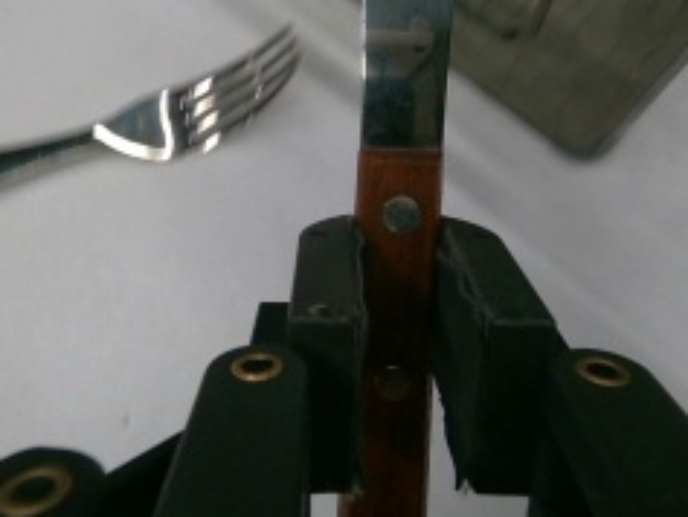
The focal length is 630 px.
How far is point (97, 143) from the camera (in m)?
0.196
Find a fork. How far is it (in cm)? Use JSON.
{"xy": [175, 123], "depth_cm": 19.7}
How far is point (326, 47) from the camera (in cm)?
20.7
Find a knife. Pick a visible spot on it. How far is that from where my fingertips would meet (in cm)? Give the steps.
Where the fingertips would meet: at (380, 257), depth ≈ 11.2 cm
Knife: at (396, 201), depth ≈ 8.8 cm
Ahead = object depth - fingertip depth = 8.8 - 11.2 = -2.4 cm
Right of the fingertips ≈ 0.0 cm
Down from the fingertips ≈ -0.9 cm
Straight-line distance = sqrt(ahead^2 + right^2 + down^2) = sqrt((-2.4)^2 + 0.0^2 + (-0.9)^2) = 2.6 cm
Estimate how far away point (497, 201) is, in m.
0.186
